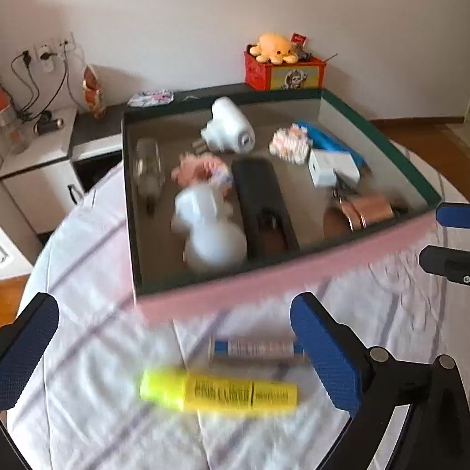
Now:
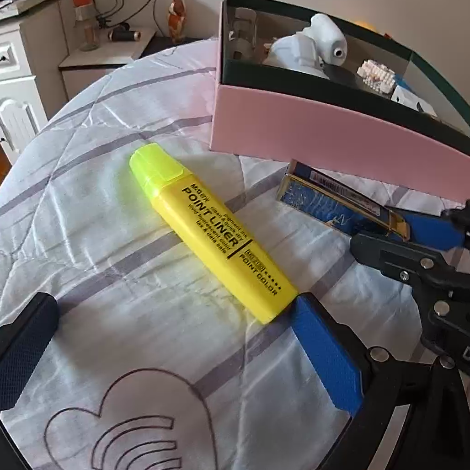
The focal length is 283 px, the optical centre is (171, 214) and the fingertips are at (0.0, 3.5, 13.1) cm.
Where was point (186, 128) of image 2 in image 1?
[125, 308]
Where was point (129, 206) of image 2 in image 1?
[107, 398]
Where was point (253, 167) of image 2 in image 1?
[185, 334]
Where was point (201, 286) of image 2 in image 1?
[171, 440]
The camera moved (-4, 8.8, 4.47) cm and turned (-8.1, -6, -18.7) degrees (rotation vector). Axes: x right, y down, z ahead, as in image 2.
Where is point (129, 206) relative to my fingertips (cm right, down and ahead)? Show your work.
Match in image 1: (107, 398)
Lens distortion: too large to triangulate
Depth ≈ 13.4 cm
Right of the camera = (x − centre x) × depth / focal length = (129 − 171) × 13.4 / 283 = -2.0 cm
Down from the camera = (y − centre y) × depth / focal length = (206 − 214) × 13.4 / 283 = -0.4 cm
From the fingertips = (right, down, depth) − fingertips = (-2.0, -0.4, 13.4) − (0.0, 3.5, 13.1) = (-2.0, -3.9, 0.3) cm
Would closing now pinch that exact spot? no
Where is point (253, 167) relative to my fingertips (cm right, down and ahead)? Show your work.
Match in image 1: (185, 334)
Lens distortion: too large to triangulate
Depth ≈ 15.4 cm
Right of the camera ≈ 4.6 cm
Down from the camera ≈ -2.7 cm
From the fingertips = (right, down, depth) − fingertips = (4.6, -2.7, 15.4) − (0.0, 3.5, 13.1) = (4.6, -6.2, 2.3) cm
Would closing now pinch that exact spot? no
